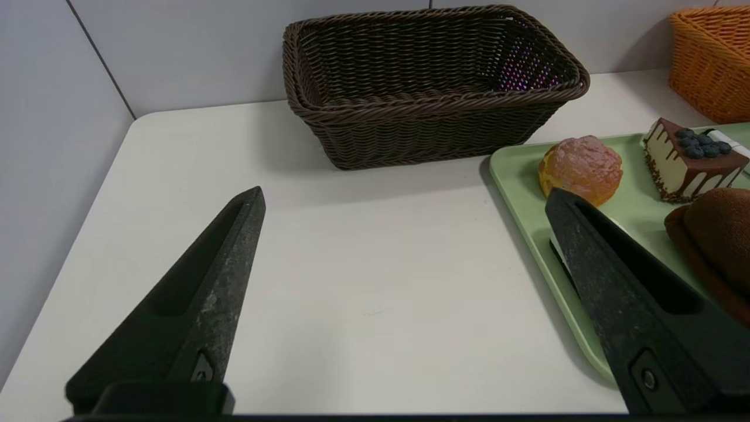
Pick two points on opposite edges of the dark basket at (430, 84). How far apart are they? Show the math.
True span ≈ 29.2 cm
Edge pixels: (287, 97), (584, 68)
Span in the image = √((584 - 287)² + (97 - 68)²) = 298 px
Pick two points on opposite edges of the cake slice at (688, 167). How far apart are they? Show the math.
True span ≈ 7.3 cm
Edge pixels: (673, 202), (704, 133)
Span in the image = √((704 - 673)² + (202 - 133)²) = 76 px
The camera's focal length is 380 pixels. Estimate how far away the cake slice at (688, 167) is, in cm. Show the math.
Depth = focal length · true span / span in the image = 380 · 7.3 / 76 = 36.5 cm
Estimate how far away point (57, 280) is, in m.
0.334
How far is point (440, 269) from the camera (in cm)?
33.4
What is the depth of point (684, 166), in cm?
35.5
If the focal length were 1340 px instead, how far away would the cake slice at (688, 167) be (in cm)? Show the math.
Depth = focal length · true span / span in the image = 1340 · 7.3 / 76 = 128.7 cm
